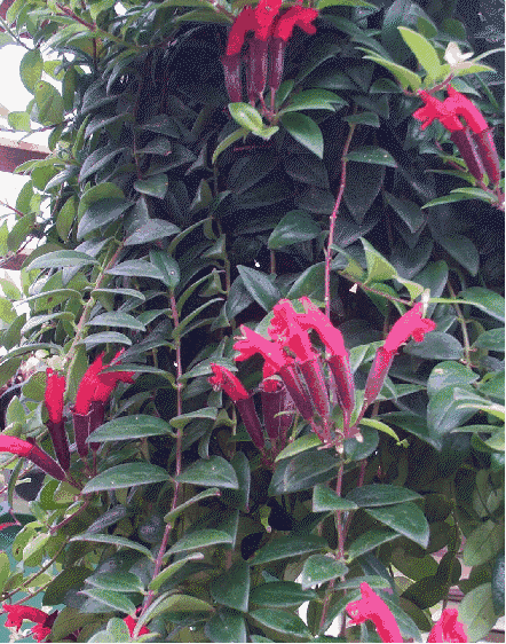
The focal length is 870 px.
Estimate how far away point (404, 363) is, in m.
0.496
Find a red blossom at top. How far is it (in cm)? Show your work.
Location: (290, 331)
Edge pixels: (276, 305), (307, 359)
Size in pixels = sqrt((307 - 276)^2 + (359 - 305)^2) = 62 px
Real size: about 3.0 cm
Depth = focal length * real size / size in pixels = 870 * 3.0 / 62 = 42.1 cm
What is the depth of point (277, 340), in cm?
43.5
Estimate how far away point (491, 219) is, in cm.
53.3
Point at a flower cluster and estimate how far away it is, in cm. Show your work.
Location: (308, 372)
Edge pixels: (232, 400), (434, 327)
Size in pixels = sqrt((434 - 232)^2 + (400 - 327)^2) = 215 px
Real size: about 10.7 cm
Depth = focal length * real size / size in pixels = 870 * 10.7 / 215 = 43.3 cm
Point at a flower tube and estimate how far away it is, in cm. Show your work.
Location: (56, 416)
Edge pixels: (49, 368), (65, 471)
Size in pixels = sqrt((65 - 49)^2 + (471 - 368)^2) = 104 px
Real size: about 6.2 cm
Depth = focal length * real size / size in pixels = 870 * 6.2 / 104 = 51.9 cm
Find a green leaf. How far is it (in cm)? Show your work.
Location: (126, 477)
Edge pixels: (85, 485), (164, 470)
Size in pixels = sqrt((164 - 85)^2 + (485 - 470)^2) = 80 px
Real size: about 4.4 cm
Depth = focal length * real size / size in pixels = 870 * 4.4 / 80 = 47.9 cm
